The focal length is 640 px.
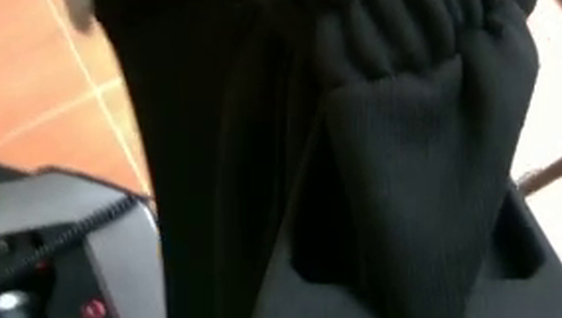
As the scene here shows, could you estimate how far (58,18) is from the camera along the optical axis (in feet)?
4.336

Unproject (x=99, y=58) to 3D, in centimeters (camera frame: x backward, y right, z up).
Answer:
(-130.7, -36.4, 20.6)

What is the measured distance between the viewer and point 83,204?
975mm

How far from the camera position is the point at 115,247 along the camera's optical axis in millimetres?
969

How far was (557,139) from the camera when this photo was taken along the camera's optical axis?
1256 millimetres

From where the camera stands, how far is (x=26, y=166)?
1.254 metres

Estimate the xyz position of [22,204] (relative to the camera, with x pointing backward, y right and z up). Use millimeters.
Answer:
(-983, -380, -65)

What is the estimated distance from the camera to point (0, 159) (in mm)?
1256

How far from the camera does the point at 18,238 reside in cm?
97.3

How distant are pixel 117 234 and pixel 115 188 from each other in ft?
0.220

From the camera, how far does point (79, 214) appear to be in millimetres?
972

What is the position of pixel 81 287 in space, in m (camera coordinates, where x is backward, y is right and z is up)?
(-0.962, -0.285, -0.183)

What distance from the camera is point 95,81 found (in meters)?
1.298
